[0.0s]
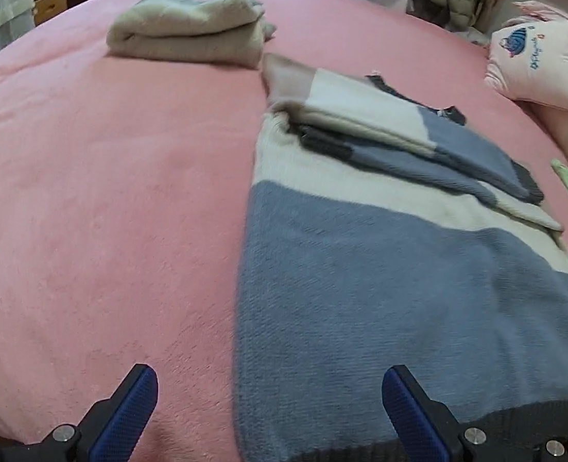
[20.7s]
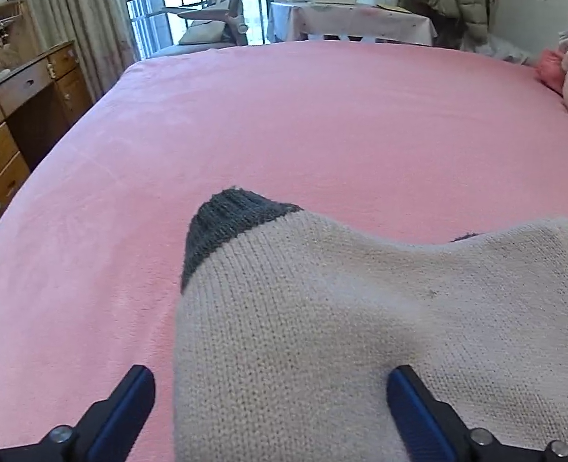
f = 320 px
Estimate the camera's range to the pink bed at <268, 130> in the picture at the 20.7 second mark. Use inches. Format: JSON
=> {"answer_in": 15.9}
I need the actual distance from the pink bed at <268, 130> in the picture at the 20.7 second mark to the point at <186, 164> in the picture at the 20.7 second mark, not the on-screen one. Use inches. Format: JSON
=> {"answer_in": 4.7}
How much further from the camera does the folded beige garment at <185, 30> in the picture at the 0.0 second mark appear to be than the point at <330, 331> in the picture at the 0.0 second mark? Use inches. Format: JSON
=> {"answer_in": 7.2}
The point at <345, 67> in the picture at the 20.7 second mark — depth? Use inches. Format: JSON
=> {"answer_in": 26.3}
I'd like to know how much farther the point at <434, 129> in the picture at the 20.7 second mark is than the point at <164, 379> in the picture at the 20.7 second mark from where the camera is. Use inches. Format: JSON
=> {"answer_in": 10.3}
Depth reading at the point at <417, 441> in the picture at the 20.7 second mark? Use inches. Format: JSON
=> {"answer_in": 3.1}
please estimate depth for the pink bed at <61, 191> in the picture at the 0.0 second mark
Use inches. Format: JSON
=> {"answer_in": 7.5}
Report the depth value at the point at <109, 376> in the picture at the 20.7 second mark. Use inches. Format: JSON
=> {"answer_in": 6.5}
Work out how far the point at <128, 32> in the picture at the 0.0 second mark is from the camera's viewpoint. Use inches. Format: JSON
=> {"answer_in": 13.2}
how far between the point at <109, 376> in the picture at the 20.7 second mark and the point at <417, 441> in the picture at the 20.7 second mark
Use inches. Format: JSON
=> {"answer_in": 7.1}
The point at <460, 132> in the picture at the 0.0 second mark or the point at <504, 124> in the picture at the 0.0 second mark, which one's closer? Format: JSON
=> {"answer": "point at <460, 132> in the picture at the 0.0 second mark"}
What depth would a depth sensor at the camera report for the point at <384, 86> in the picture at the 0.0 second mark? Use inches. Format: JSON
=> {"answer_in": 16.6}
